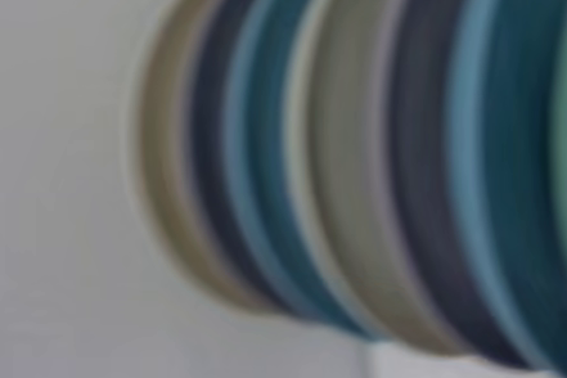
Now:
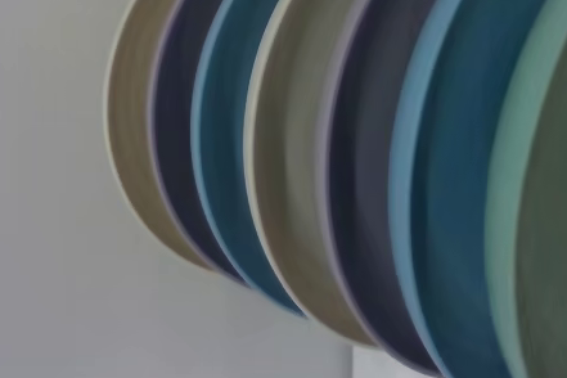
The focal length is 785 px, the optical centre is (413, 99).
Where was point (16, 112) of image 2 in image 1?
[19, 173]
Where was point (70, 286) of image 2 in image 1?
[89, 338]
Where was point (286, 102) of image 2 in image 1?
[317, 125]
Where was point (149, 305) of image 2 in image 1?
[167, 347]
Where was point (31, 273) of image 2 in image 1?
[51, 330]
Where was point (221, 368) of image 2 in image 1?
out of view
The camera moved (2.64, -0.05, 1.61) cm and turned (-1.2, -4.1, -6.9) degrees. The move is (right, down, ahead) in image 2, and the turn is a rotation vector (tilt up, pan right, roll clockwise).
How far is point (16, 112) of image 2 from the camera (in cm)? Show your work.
Same point in image 1: (19, 173)
Lens distortion: small
Without the rotation = (19, 173) rotated by (1.2, 4.1, 6.9) degrees = (82, 111)
Parallax in x = 82 - 16 = 66 px
Pixels from centre = 82 - 413 = -331 px
Depth = (focal length * move right - pixels from centre * move ahead) / parallax = (785 * 2.64 - (-331) * 1.61) / 66 = (2072.4 - (-532.91)) / 66 = 2605.31 / 66 = 39.5 cm
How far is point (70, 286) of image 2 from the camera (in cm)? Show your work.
Same point in image 1: (89, 338)
Lens distortion: small
Without the rotation = (89, 338) rotated by (1.2, 4.1, 6.9) degrees = (130, 278)
Parallax in x = 130 - 70 = 60 px
Pixels from centre = 130 - 413 = -283 px
Depth = (focal length * move right - pixels from centre * move ahead) / parallax = (785 * 2.64 - (-283) * 1.61) / 60 = (2072.4 - (-455.63)) / 60 = 2528.03 / 60 = 42.1 cm
